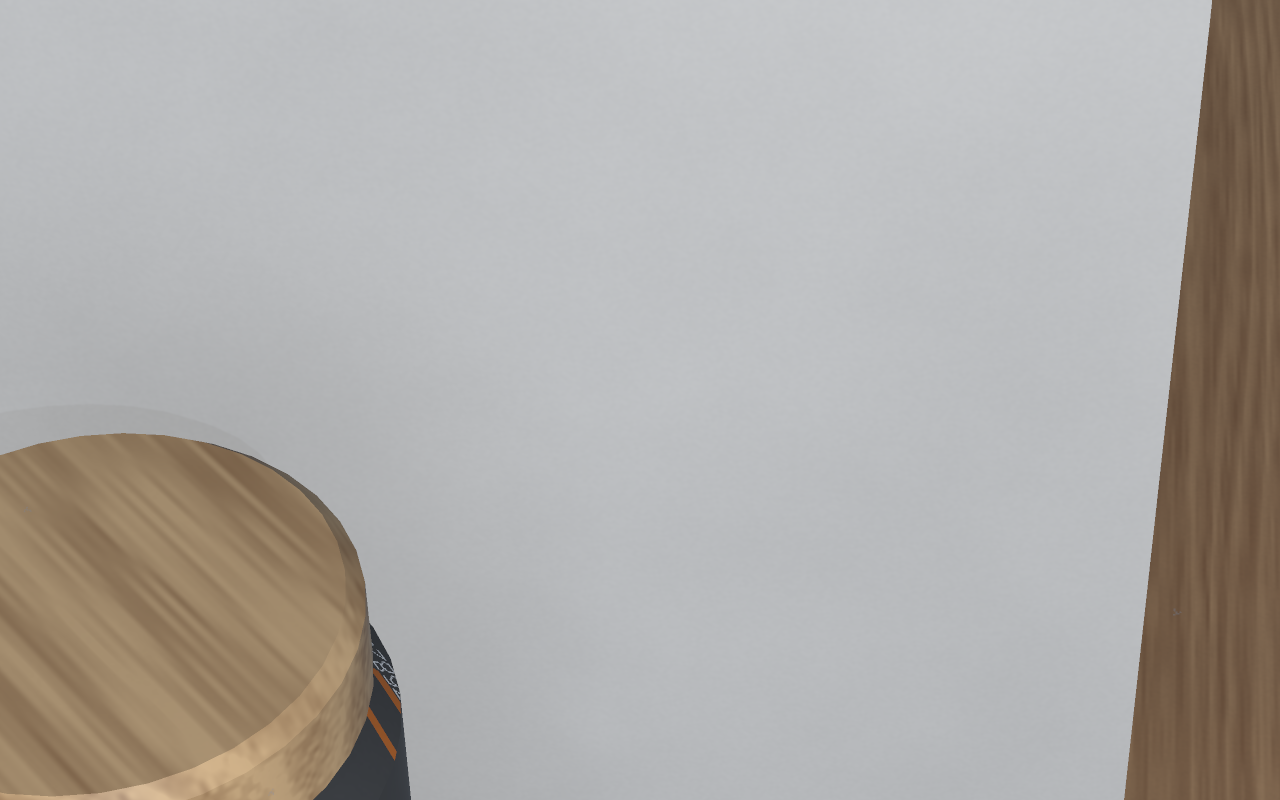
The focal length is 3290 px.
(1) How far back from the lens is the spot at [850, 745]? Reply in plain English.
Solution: The spot at [850, 745] sits about 436 mm away.
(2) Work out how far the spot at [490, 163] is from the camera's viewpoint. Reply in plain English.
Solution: It's roughly 377 mm from the lens.
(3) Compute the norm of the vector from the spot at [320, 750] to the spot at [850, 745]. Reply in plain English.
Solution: I'd say 108 mm.
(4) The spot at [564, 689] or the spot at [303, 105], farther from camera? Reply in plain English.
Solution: The spot at [564, 689] is more distant.
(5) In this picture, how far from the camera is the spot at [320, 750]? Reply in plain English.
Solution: 347 mm from the camera.
